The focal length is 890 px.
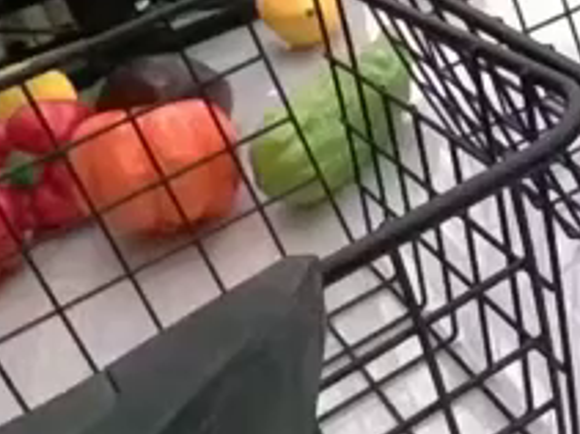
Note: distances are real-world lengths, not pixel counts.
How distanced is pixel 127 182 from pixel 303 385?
0.380 metres

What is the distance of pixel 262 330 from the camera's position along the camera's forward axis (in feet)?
0.285

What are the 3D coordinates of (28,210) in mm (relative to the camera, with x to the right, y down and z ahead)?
(-139, -5, 531)

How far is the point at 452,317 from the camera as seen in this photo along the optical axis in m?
0.345

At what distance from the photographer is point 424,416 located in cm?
29.9

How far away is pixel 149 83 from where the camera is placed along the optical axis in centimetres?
51.5

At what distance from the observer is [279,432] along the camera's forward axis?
9.2 centimetres

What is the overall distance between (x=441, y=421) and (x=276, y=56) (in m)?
0.412

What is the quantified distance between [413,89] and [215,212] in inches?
5.02

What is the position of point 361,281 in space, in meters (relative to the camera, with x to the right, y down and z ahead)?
(0.032, 0.028, 0.393)

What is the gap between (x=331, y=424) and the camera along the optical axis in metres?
0.326

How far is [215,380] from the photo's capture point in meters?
0.077

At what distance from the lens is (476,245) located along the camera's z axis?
38.2 centimetres

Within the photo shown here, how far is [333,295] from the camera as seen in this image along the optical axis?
390 mm

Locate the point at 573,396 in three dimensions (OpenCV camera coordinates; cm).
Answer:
(8.5, 5.4, 26.1)

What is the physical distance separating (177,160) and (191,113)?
0.081 ft
